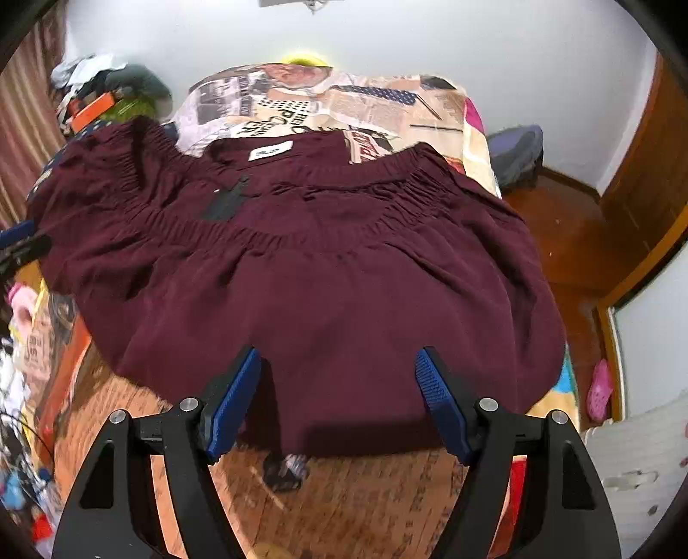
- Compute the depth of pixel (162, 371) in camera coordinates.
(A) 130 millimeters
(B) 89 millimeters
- (A) 130 millimeters
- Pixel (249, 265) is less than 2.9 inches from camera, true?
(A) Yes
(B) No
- (B) No
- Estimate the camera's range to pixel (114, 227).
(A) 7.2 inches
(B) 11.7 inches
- (A) 7.2 inches
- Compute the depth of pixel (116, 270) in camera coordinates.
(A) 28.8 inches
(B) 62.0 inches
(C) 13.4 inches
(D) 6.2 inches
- (D) 6.2 inches
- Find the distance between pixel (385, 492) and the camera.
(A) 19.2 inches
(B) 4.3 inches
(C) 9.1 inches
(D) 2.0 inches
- (B) 4.3 inches
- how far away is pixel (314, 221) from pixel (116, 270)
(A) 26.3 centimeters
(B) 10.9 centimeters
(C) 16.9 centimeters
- (C) 16.9 centimeters
